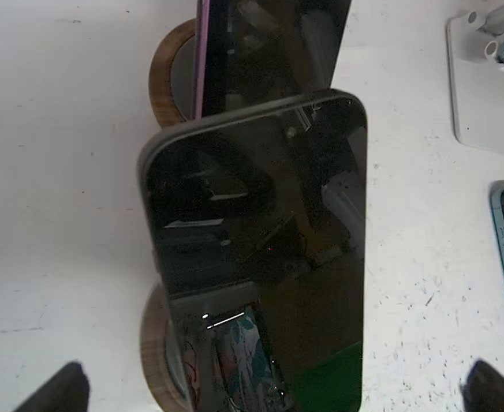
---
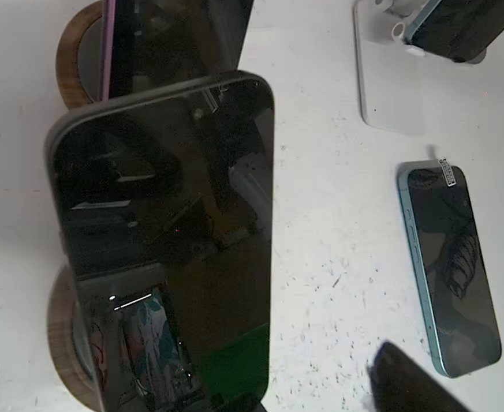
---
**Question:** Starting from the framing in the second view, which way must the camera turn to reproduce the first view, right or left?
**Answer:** Left

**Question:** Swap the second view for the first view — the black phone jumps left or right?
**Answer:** Right

